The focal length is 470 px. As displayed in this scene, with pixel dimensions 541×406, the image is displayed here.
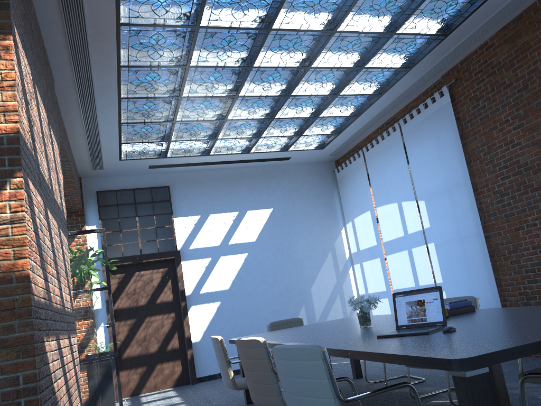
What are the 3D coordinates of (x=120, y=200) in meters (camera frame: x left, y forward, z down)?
(2.79, 8.71, -0.40)

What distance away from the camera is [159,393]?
26.4 ft

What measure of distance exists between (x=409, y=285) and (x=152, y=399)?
4.62 meters

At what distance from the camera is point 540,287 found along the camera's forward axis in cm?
559

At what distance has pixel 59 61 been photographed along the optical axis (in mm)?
4918

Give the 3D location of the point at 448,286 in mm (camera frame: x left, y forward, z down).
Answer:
(-2675, 7044, 979)

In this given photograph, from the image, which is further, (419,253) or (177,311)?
(177,311)

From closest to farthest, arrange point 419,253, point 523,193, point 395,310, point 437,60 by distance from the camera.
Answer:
point 395,310
point 523,193
point 437,60
point 419,253

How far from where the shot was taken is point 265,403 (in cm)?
369

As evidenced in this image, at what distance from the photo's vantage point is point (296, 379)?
249cm

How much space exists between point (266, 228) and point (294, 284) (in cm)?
125

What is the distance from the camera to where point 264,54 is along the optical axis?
18.0 ft

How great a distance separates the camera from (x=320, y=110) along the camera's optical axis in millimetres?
7410

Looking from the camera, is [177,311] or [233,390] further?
[177,311]

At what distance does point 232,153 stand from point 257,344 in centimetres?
556

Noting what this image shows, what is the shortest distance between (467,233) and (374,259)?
8.52ft

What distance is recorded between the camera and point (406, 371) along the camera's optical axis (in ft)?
20.5

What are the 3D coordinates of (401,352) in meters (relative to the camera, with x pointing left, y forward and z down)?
(-0.66, 2.37, 0.66)

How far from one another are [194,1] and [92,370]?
4309 mm

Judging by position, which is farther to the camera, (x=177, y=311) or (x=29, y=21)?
(x=177, y=311)

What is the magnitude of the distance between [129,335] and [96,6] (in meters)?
5.82

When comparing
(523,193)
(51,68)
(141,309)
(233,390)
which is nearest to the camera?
(51,68)

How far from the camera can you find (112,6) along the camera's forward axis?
423cm
